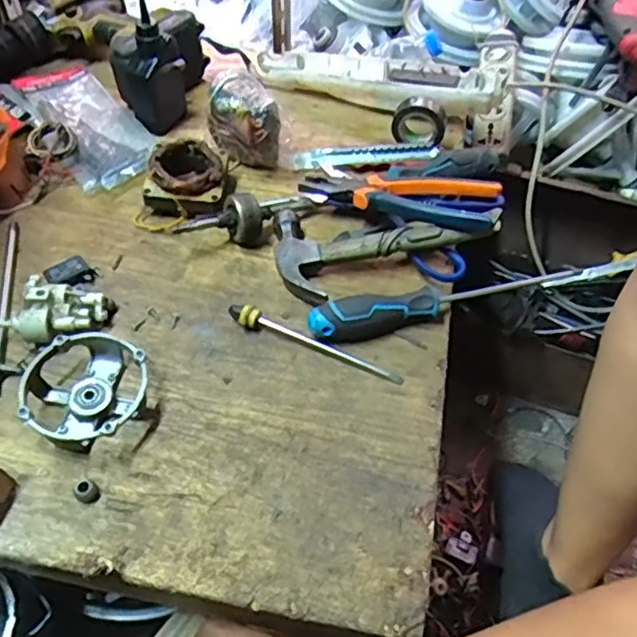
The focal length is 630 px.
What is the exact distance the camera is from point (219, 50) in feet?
2.538

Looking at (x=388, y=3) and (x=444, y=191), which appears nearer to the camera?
(x=444, y=191)

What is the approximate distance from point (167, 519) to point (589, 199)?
64.1 centimetres

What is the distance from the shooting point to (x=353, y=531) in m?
0.444

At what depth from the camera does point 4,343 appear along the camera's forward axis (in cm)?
52.1

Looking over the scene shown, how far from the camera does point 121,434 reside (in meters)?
0.483

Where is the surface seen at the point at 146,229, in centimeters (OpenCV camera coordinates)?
(-16.7, -8.6, 61.1)

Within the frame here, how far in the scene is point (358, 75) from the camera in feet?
2.474

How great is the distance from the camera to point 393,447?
0.483 m

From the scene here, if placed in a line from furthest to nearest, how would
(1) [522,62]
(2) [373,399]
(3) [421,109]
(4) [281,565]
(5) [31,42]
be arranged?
(1) [522,62] → (5) [31,42] → (3) [421,109] → (2) [373,399] → (4) [281,565]

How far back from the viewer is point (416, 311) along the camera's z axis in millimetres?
537

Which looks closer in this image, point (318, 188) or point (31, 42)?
point (318, 188)

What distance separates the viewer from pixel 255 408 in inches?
19.73

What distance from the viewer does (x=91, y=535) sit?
43.4 centimetres

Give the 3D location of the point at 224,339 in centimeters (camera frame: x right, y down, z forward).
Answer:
(-8.0, 1.8, 53.9)

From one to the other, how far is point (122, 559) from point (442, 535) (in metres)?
0.450

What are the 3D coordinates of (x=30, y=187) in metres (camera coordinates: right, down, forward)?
(-0.294, -0.133, 0.642)

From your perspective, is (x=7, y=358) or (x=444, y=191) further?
(x=444, y=191)

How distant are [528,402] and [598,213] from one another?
0.878 feet

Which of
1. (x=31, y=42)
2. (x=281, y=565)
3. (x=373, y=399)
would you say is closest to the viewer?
(x=281, y=565)

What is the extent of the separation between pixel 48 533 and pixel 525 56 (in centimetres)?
79.5

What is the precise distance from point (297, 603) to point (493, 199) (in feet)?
1.354

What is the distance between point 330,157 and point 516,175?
0.264 metres
